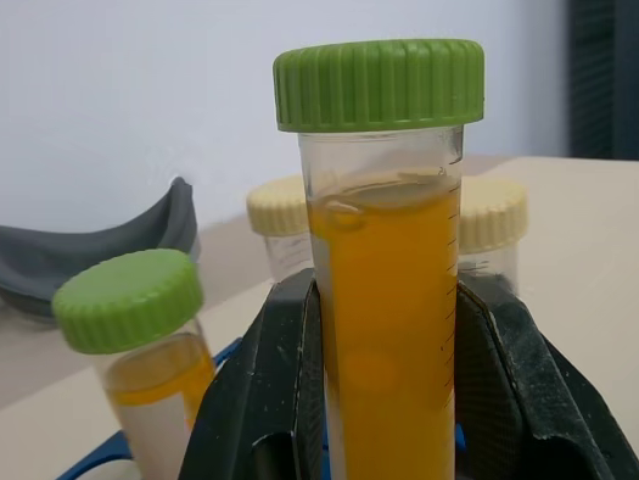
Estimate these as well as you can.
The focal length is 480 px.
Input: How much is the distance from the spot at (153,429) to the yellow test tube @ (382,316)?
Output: Straight line: 8.8 centimetres.
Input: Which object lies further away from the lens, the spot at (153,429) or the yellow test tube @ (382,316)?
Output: The spot at (153,429), it's more distant.
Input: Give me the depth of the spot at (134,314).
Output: Maybe 11.6 centimetres.
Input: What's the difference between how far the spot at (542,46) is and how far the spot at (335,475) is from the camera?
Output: Looks like 83.3 centimetres.
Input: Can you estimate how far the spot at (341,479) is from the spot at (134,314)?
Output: I'd say 6.2 centimetres.
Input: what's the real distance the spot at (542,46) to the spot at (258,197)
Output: Somewhere around 95.9 centimetres.
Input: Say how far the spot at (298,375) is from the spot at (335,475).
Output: It's about 4.3 centimetres.
